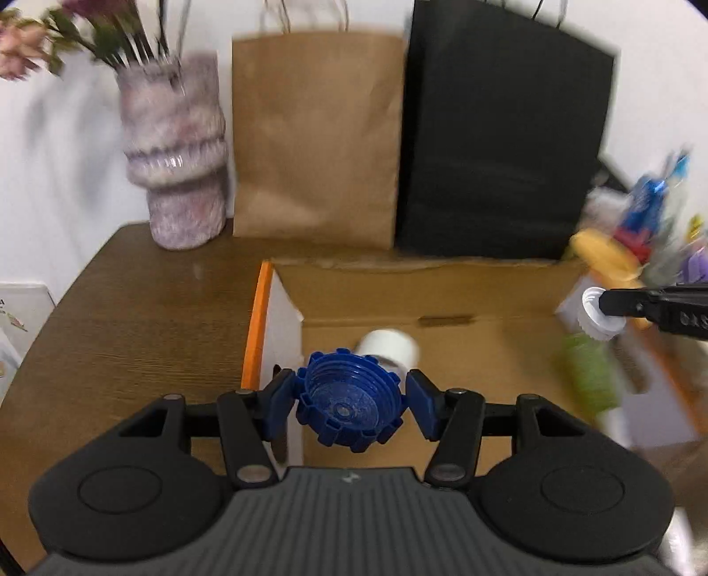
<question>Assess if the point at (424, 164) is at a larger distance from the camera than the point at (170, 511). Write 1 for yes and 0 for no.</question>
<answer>1</answer>
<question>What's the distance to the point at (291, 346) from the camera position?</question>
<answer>9.7 inches</answer>
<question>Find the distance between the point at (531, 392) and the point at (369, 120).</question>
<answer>12.9 inches</answer>
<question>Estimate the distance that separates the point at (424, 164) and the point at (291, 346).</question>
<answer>9.5 inches</answer>
